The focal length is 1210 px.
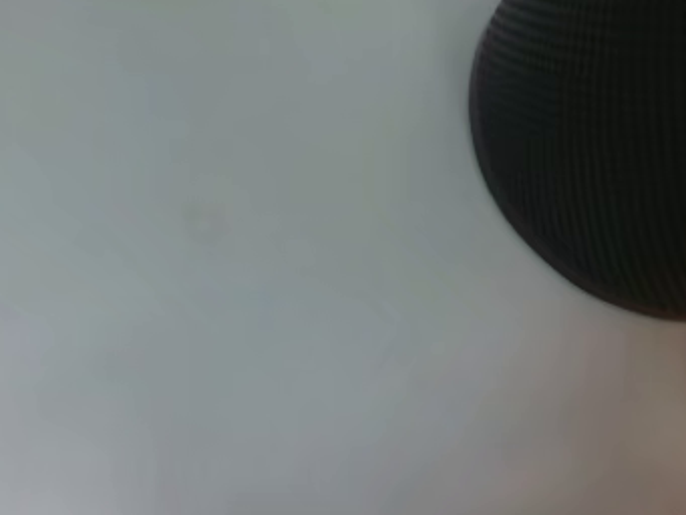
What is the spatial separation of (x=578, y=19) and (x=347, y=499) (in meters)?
0.092

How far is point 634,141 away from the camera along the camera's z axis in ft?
0.585

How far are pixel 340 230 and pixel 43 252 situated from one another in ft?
0.182

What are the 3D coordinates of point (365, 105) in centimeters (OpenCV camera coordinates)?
(0.4, -3.0, 23.6)

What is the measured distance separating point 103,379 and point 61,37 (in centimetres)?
6.8

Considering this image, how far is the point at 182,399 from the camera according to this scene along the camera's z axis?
217 mm

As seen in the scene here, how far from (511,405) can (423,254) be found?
3.1cm

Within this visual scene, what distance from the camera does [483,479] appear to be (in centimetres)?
22.0

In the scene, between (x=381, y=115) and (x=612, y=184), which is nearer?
(x=612, y=184)

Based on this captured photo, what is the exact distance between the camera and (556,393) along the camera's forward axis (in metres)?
0.226

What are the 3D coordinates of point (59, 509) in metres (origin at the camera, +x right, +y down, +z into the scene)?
(-0.049, 0.043, 0.210)

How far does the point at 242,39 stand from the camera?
0.776 ft

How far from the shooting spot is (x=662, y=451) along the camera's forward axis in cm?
22.6

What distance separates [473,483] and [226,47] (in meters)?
0.094

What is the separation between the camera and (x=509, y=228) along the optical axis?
232 mm

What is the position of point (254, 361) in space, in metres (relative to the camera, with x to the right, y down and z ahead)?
(-0.016, 0.019, 0.220)

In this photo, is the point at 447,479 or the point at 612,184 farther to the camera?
the point at 447,479

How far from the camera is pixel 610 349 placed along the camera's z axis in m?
0.229

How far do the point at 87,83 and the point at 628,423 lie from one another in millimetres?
118

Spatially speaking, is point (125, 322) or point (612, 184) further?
point (125, 322)

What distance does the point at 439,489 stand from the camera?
219mm
